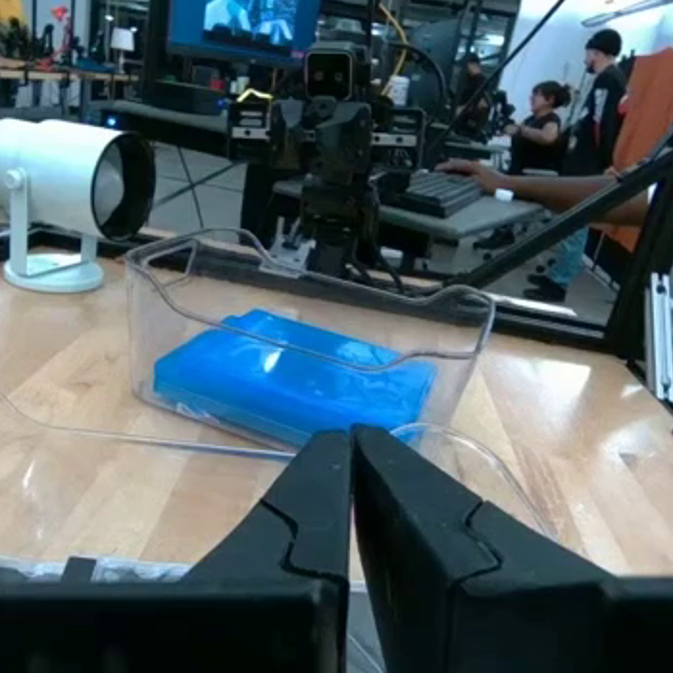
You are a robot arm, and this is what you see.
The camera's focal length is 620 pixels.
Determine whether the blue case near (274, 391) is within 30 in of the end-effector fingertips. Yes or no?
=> yes
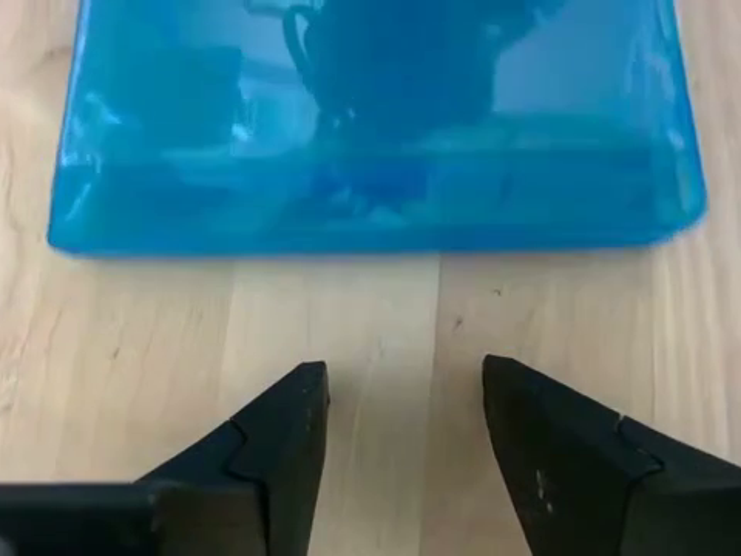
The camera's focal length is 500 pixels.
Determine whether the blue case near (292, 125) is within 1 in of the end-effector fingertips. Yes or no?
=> no
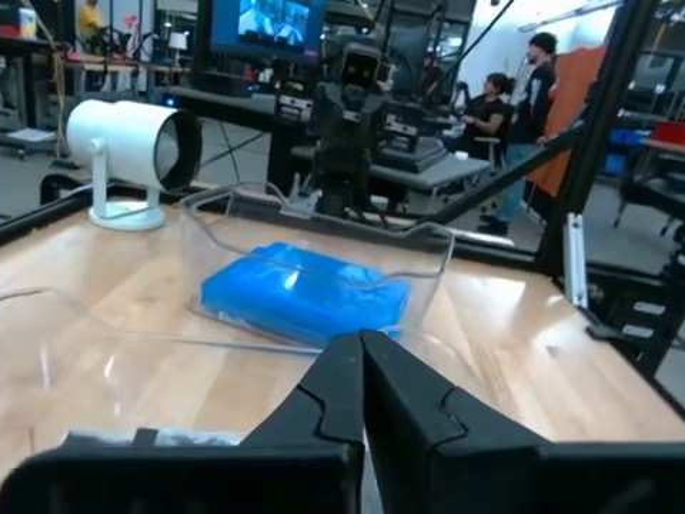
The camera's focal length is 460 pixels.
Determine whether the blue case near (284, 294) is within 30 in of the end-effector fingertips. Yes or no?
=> yes
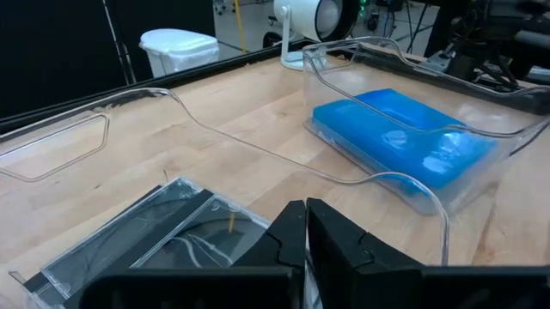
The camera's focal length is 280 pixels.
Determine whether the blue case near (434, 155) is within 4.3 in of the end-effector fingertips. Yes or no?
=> no
